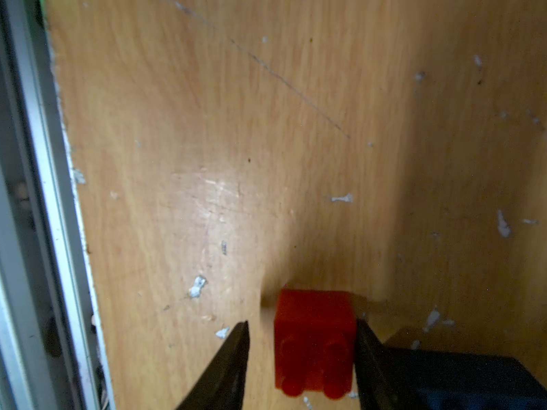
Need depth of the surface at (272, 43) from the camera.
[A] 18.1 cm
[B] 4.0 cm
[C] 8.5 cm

[C]

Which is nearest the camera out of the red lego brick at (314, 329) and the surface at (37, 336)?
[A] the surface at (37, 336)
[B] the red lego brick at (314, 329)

[B]

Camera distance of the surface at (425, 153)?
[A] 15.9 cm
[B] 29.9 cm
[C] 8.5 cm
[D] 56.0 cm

[C]

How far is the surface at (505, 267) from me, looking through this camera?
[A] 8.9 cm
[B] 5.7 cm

[A]

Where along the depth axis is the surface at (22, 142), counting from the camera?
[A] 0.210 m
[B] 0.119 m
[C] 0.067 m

[B]

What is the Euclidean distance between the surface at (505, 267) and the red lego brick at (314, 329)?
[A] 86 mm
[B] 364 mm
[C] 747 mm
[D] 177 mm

[A]

